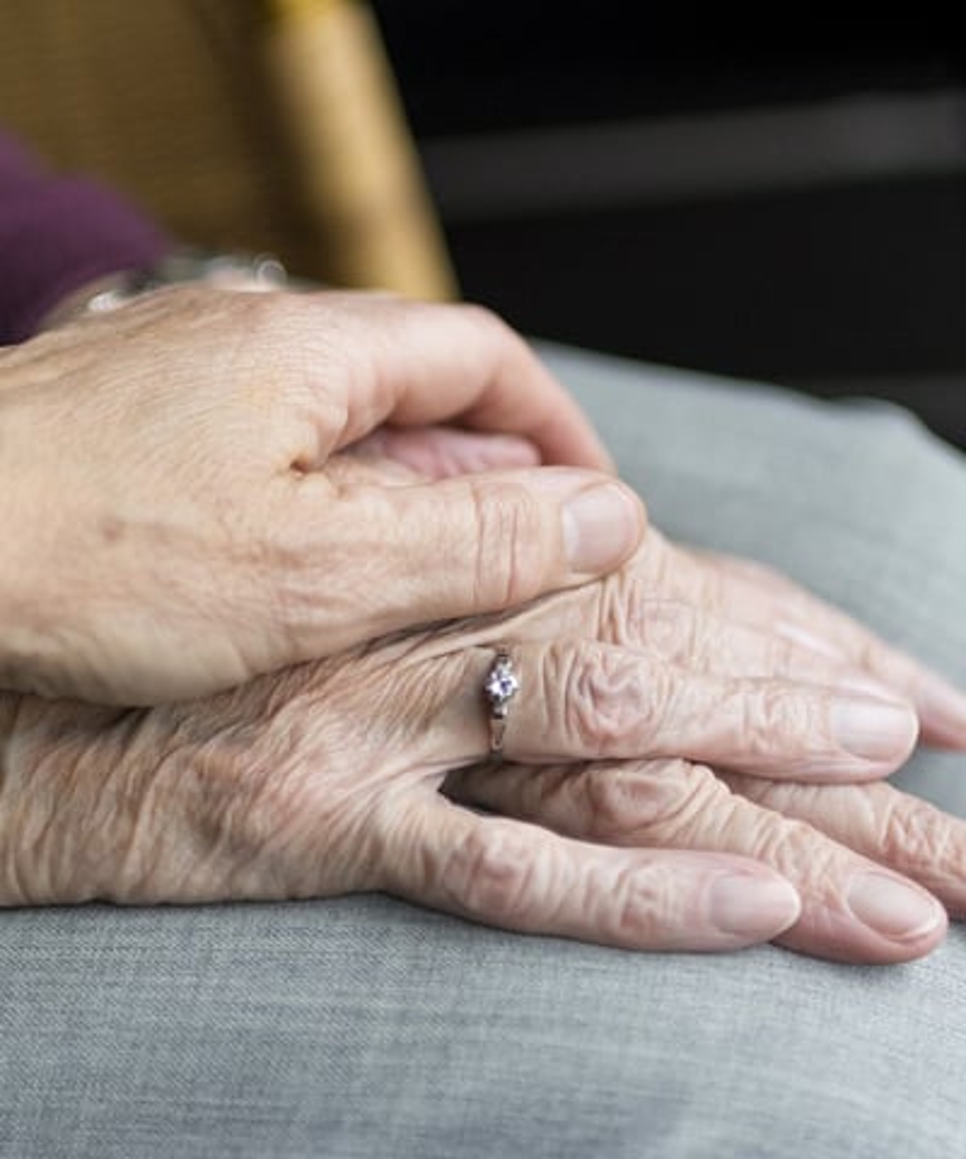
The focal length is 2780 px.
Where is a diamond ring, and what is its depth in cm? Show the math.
Position in the image: (501, 699)
Endpoints: (496, 759), (503, 648)
Span in pixels = √((503 - 496)² + (759 - 648)²) = 111 px
True span ≈ 1.9 cm
Depth = focal length × true span / span in pixels = 2780 × 1.9 / 111 = 47.6 cm
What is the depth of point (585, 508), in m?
0.491
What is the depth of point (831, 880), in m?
0.461
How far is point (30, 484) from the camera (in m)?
0.460
